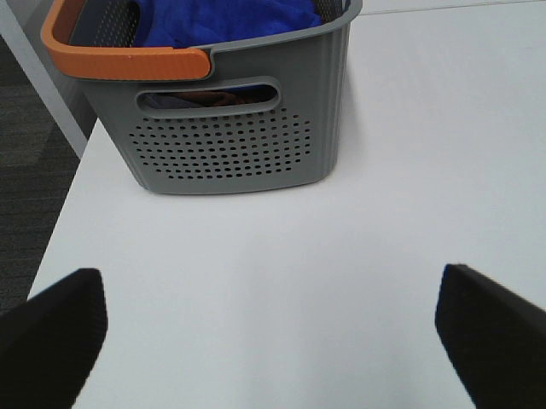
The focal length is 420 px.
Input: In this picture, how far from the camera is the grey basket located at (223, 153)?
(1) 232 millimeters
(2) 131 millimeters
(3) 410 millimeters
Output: 3
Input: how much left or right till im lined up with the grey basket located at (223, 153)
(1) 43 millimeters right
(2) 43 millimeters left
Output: 2
